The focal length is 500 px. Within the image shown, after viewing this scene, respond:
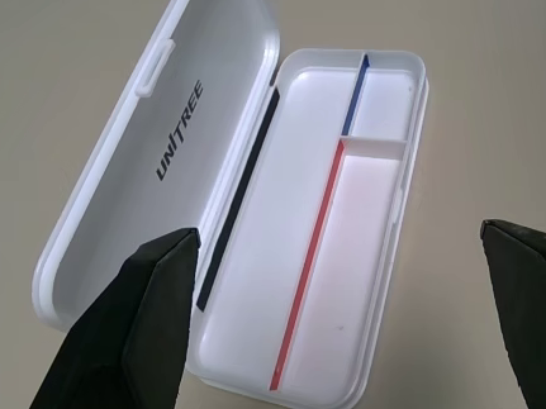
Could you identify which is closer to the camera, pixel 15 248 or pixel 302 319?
pixel 302 319

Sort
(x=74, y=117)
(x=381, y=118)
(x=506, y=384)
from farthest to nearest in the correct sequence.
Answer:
(x=74, y=117), (x=381, y=118), (x=506, y=384)

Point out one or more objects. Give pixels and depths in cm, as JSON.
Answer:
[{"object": "glossy rounded pencil case", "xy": [327, 234], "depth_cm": 25.3}]

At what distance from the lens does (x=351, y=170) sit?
268mm

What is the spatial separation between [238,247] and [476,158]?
0.132 metres

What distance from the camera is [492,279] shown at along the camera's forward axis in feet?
0.377

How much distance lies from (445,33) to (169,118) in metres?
0.184

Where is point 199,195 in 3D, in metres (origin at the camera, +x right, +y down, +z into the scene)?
(-0.036, -0.005, 0.252)

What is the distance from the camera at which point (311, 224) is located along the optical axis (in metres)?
0.257

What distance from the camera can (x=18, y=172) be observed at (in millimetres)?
330

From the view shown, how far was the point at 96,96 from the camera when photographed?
1.138ft

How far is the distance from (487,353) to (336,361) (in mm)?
65

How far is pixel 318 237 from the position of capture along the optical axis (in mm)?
254

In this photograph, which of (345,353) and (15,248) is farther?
(15,248)

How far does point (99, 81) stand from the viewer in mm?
354

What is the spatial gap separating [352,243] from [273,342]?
0.062 metres

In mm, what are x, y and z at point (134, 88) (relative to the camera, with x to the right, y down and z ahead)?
(-51, -44, 191)

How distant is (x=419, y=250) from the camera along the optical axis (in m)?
0.239
